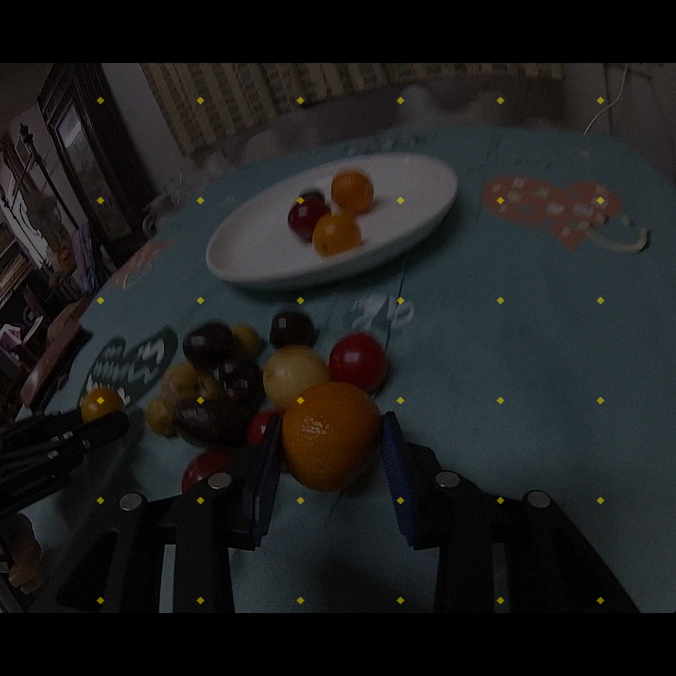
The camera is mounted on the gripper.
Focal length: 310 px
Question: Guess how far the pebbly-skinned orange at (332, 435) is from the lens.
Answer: about 103 millimeters

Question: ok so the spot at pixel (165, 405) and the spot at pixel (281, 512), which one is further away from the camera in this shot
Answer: the spot at pixel (165, 405)

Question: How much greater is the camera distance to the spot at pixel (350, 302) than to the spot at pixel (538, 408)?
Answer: about 92 millimeters

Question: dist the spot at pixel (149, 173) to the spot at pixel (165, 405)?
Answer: about 1724 millimeters

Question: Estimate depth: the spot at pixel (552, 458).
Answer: about 105 millimeters

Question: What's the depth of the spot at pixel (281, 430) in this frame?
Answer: about 113 millimeters

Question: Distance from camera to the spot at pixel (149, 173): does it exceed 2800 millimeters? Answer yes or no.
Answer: no

